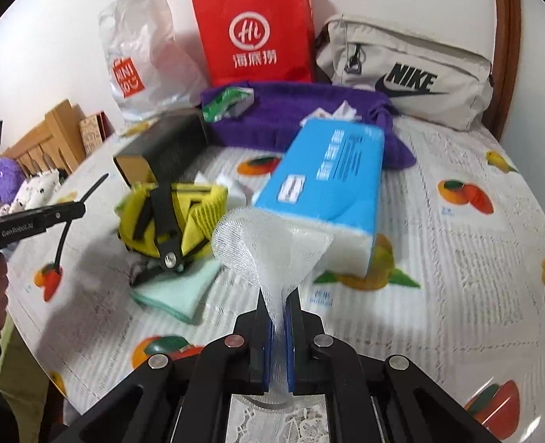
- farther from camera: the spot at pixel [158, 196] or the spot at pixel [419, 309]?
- the spot at pixel [158, 196]
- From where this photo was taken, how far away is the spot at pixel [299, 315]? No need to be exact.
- about 86 mm
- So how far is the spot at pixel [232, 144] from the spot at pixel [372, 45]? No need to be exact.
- about 309 mm
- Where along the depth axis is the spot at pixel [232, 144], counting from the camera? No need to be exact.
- about 336 mm
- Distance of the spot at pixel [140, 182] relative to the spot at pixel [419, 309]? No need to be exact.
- about 339 mm
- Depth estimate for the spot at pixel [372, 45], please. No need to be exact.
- about 322 mm
